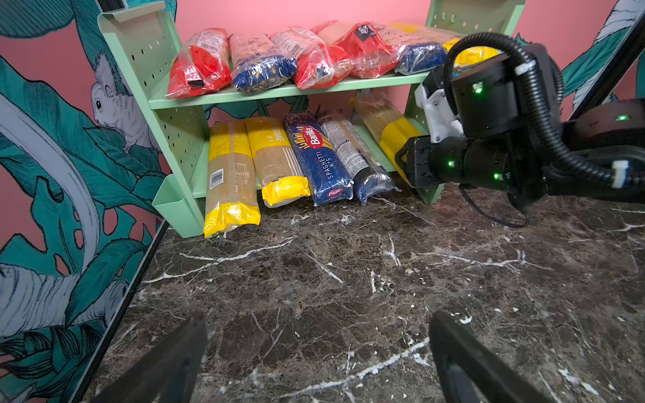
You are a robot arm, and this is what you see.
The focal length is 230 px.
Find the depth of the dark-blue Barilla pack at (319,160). 0.378 m
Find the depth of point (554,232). 0.461 m
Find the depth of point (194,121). 0.468 m
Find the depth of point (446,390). 0.085 m
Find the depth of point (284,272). 0.422 m
